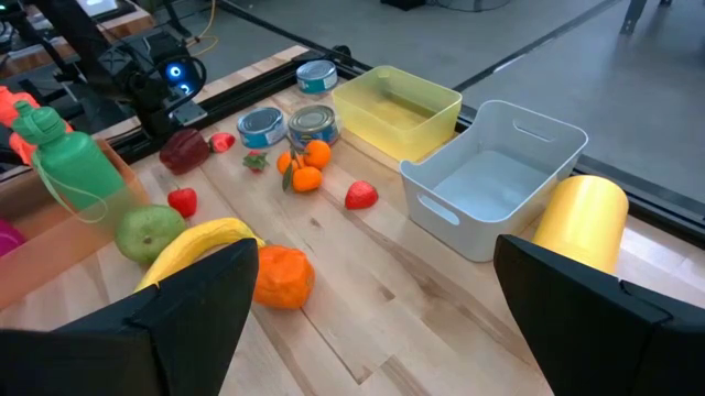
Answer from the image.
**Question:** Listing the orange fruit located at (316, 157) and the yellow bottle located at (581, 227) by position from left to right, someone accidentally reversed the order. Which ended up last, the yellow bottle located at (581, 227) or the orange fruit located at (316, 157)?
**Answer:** The orange fruit

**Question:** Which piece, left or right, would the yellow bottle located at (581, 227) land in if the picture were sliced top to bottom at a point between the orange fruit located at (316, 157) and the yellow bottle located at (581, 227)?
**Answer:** Right

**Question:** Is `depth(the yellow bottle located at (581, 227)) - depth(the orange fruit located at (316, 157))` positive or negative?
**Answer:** Negative

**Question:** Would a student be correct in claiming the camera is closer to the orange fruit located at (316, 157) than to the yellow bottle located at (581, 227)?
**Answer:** No

